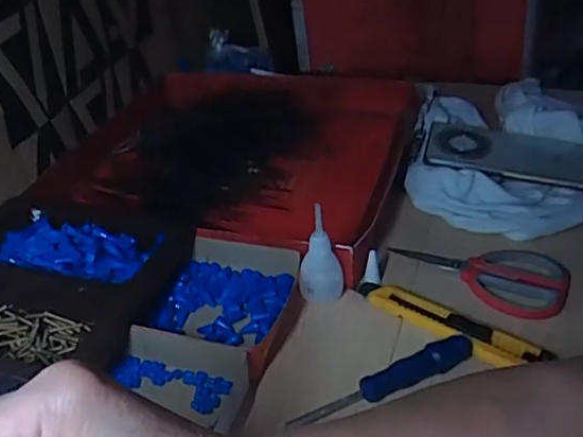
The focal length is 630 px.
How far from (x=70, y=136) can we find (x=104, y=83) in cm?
8.7

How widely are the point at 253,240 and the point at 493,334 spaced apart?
20.8 centimetres

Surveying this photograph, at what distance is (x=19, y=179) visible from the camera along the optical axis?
61.1 cm

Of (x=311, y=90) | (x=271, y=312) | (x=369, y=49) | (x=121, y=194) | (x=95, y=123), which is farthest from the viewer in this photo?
(x=369, y=49)

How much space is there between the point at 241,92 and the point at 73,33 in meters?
0.224

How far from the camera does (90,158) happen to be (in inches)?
27.37

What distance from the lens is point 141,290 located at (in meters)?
0.501

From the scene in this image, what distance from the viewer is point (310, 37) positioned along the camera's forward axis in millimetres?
992

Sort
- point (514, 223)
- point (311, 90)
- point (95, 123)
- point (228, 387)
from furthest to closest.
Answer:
point (311, 90)
point (95, 123)
point (514, 223)
point (228, 387)

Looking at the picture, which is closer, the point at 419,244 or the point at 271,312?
the point at 271,312

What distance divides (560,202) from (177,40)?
0.514 meters

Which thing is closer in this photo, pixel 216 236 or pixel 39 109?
pixel 216 236

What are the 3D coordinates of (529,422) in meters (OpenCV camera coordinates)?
(0.118, 0.101, 0.312)

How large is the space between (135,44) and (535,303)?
55.5cm

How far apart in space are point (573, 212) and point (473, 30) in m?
0.686

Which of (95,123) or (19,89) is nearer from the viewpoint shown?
(19,89)

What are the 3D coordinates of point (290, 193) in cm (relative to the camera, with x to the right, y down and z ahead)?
(-0.1, -2.6, 65.5)

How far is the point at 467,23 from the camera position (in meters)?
1.163

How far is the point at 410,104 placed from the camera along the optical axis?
29.53 inches

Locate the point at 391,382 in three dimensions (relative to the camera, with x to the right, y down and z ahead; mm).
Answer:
(71, 116, 443)

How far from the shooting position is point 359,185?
2.131 ft

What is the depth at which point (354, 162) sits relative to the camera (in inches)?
26.64

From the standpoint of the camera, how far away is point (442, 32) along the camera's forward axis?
46.56 inches
